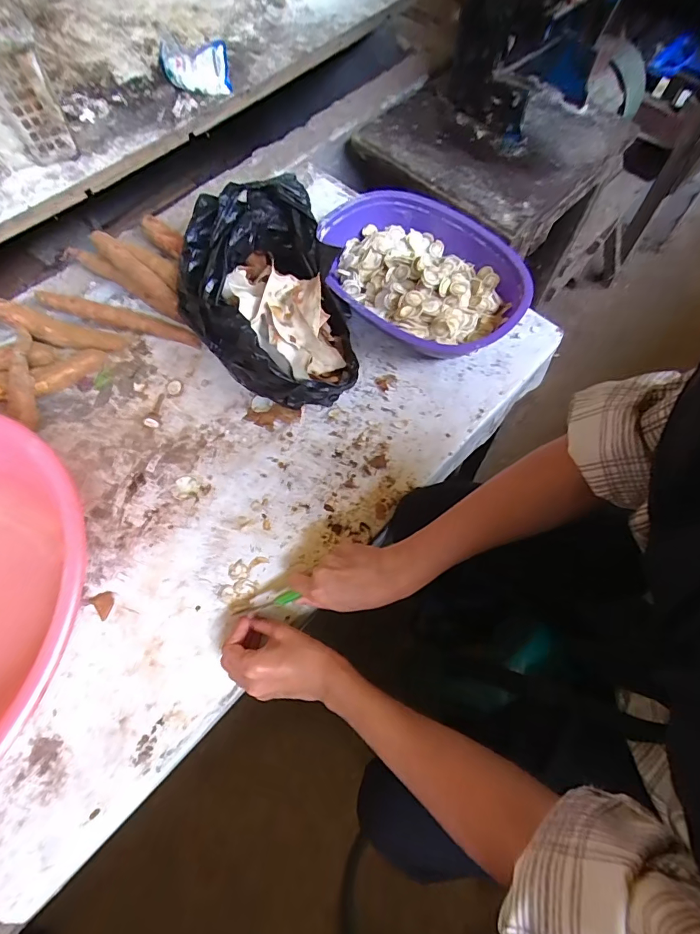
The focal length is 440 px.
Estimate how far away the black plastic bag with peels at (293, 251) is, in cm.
57.9
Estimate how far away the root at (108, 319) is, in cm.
63.5
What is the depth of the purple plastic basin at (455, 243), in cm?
61.0
